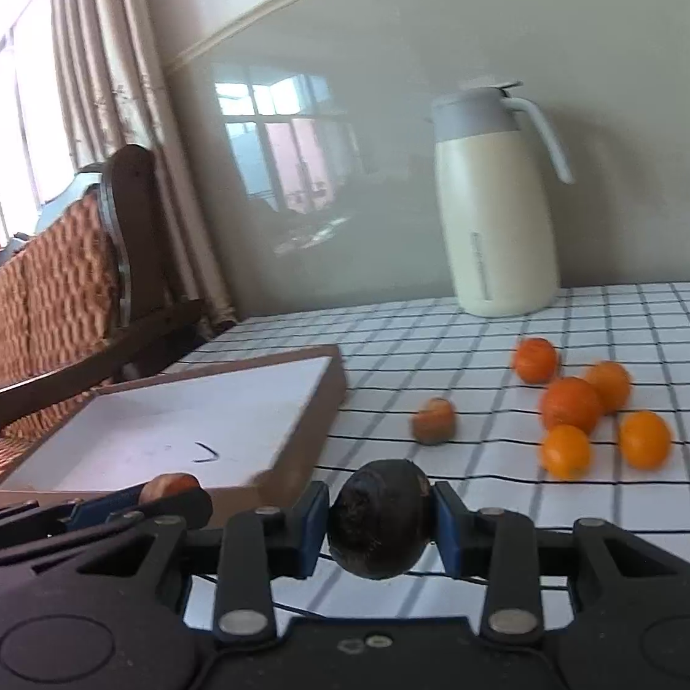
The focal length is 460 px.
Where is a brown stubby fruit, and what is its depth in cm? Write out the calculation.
Pixel: (435, 421)
Opposite edges: (433, 397), (433, 445)
Span in pixels = 445 - 397 = 48 px
Actual span ~ 3.5 cm
Distance from the camera = focal length * actual span / span in pixels = 460 * 3.5 / 48 = 33.5 cm
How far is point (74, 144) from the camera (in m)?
0.753
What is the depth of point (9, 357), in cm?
102.1
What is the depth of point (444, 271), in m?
0.671
